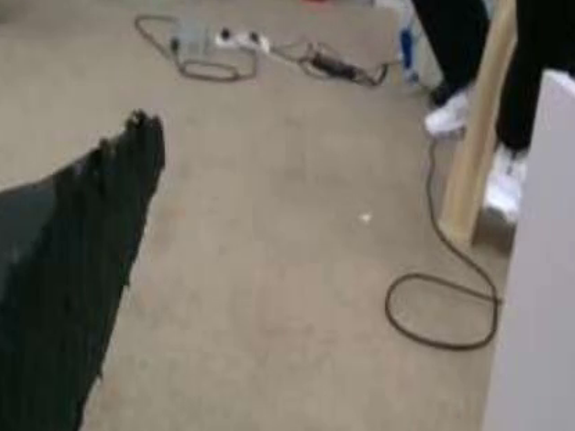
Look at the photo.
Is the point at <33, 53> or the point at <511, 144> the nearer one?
the point at <511, 144>

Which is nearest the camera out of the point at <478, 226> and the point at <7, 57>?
the point at <478, 226>

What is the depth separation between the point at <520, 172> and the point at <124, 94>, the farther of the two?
0.69 m

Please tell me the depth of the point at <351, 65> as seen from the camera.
2.56 m

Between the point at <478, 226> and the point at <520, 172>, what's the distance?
0.23 m

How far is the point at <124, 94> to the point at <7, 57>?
0.41 m

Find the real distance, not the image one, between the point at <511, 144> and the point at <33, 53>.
1.54 m

